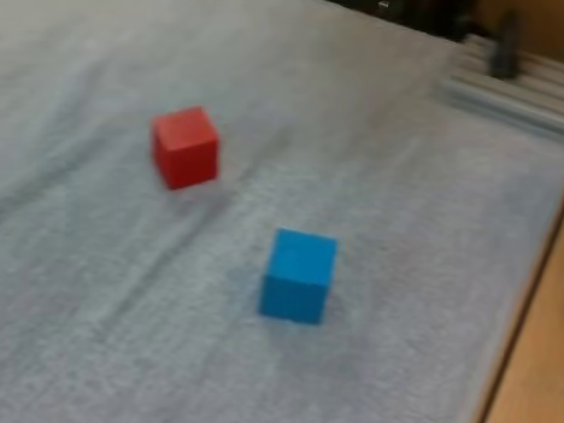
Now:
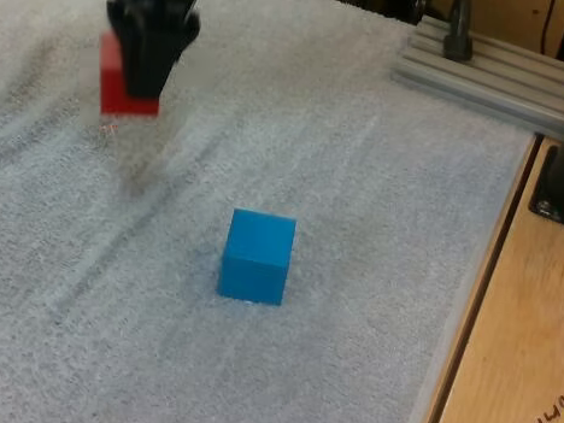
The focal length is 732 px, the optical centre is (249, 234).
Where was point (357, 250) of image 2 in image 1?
[398, 270]
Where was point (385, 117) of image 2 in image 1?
[428, 136]
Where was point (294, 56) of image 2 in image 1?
[337, 75]
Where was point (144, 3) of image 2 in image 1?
moved
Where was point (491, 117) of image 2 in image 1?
[537, 136]
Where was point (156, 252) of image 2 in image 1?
[198, 271]
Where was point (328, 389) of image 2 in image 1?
[367, 411]
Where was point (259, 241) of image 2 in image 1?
[299, 262]
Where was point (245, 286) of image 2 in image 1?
[285, 306]
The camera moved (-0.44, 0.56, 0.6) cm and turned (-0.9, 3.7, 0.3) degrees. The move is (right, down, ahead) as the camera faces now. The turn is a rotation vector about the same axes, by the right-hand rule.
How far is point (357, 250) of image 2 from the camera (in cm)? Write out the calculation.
Same point in image 1: (398, 270)
Lens distortion: small
Corrected for the turn = (398, 270) rotated by (0.9, -3.7, -0.3) degrees = (349, 257)
Shift in x = 349 - 357 = -8 px, too small to triangulate
Depth by eye ≈ 50.8 cm
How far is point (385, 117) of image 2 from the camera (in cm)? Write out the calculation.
Same point in image 1: (428, 136)
Lens distortion: small
Corrected for the turn = (428, 136) rotated by (0.9, -3.7, -0.3) degrees = (378, 125)
Shift in y = 125 - 117 = 8 px, too small to triangulate
Depth by eye ≈ 60.5 cm
